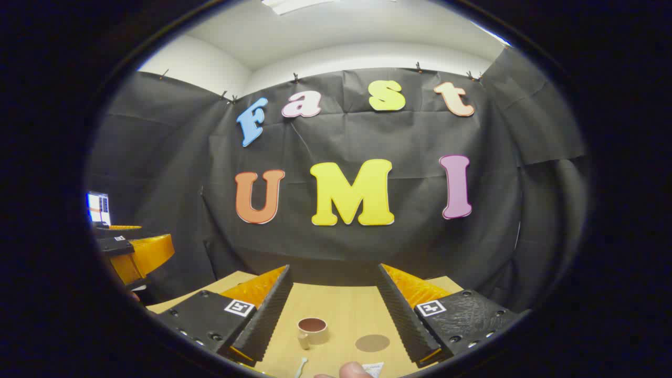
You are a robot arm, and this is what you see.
- Is the wooden desktop located at column 346, row 309 nearer than 23 cm to the camera or not?
Options: Yes | No
- No
- Report the point-to-point distance between the wooden desktop located at column 346, row 309 and the point at column 233, row 196.
Options: 54 cm | 120 cm | 36 cm | 80 cm
- 80 cm
- Is the point at column 403, row 256 nearer the camera than the point at column 253, row 203, or is it the reverse?
Options: the point at column 403, row 256 | the point at column 253, row 203
- the point at column 403, row 256
- Tell which is farther away: the point at column 326, row 139 or the point at column 349, row 317.
Options: the point at column 326, row 139 | the point at column 349, row 317
- the point at column 326, row 139
- farther from camera: the point at column 288, row 203 than the point at column 237, row 109?
Options: Yes | No
- No
- How far from the point at column 349, row 317 is the point at column 403, row 256?
Options: 21 cm | 35 cm
- 35 cm
